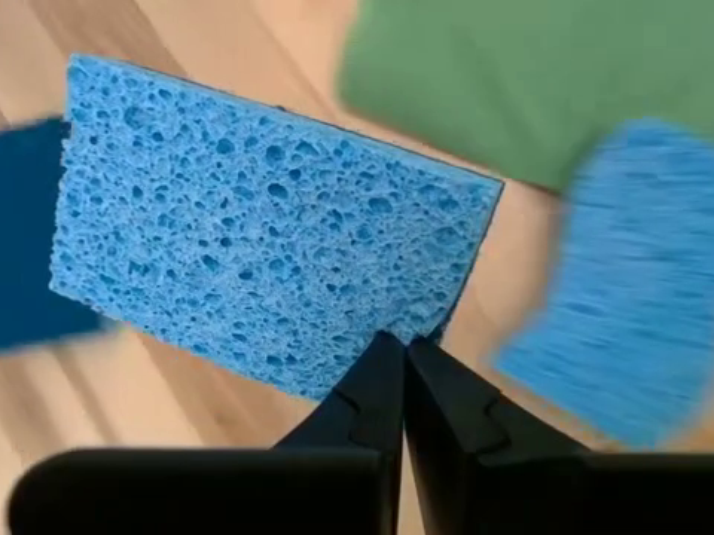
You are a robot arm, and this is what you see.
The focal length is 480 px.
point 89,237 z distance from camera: 5 in
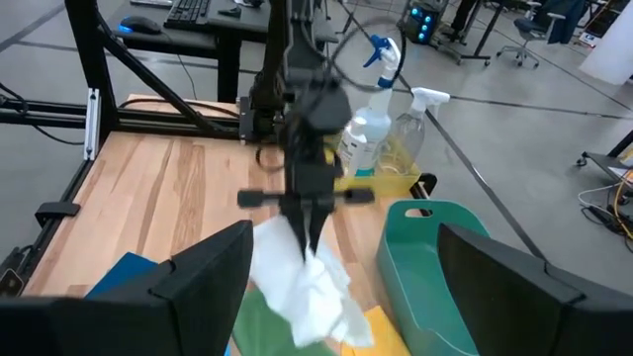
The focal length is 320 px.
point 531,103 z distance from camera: 167 in
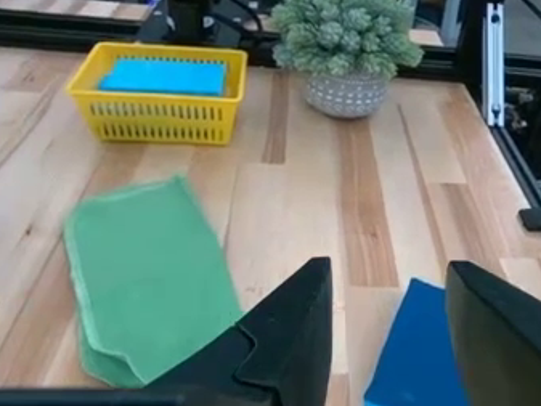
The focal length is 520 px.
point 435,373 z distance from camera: 13 in
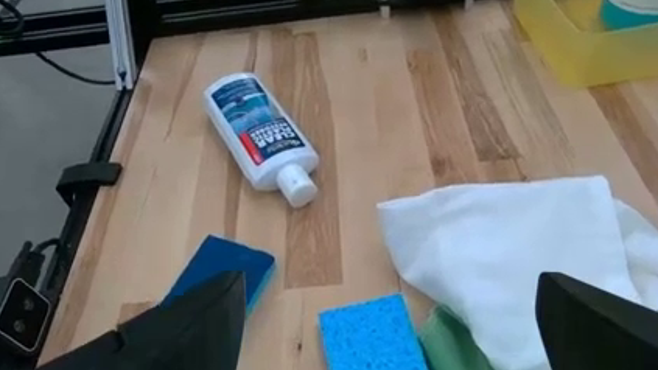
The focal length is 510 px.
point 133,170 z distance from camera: 20 in
